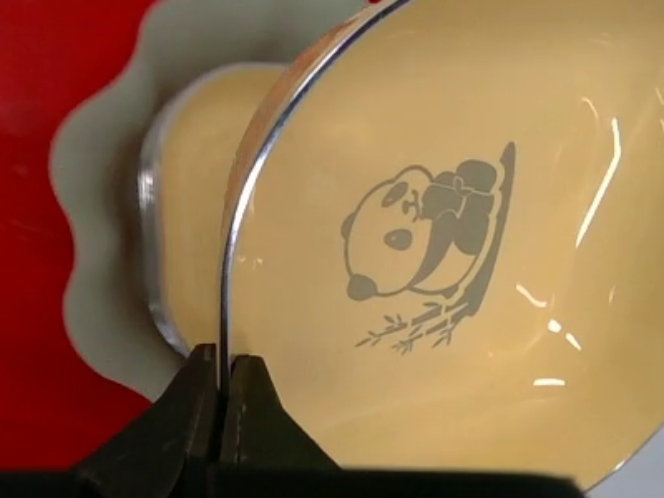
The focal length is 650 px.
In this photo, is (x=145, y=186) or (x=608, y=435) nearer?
(x=608, y=435)

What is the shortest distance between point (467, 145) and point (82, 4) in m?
0.232

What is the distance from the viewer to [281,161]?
0.142 meters

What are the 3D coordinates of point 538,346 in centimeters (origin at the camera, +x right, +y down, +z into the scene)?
(6.0, 2.9, 19.8)

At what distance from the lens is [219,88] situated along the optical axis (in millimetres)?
282

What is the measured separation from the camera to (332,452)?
17.6 centimetres

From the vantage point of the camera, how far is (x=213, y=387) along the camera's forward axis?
4.45 inches

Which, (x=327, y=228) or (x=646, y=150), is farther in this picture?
(x=646, y=150)

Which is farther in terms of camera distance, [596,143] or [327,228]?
[596,143]

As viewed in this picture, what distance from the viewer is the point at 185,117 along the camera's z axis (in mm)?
274

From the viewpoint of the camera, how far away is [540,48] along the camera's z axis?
15.7cm

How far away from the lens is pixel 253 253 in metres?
0.147

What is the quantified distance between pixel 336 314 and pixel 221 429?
0.237ft

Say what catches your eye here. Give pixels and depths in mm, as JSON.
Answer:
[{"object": "pale green scalloped plate", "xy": [98, 186], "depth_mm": 260}, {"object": "yellow plate", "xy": [505, 286], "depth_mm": 185}]

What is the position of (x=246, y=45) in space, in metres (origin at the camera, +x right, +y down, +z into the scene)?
(-0.039, -0.091, 0.295)

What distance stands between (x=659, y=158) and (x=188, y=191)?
7.13 inches

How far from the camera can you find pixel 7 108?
291 mm

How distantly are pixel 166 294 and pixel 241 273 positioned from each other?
0.139 metres
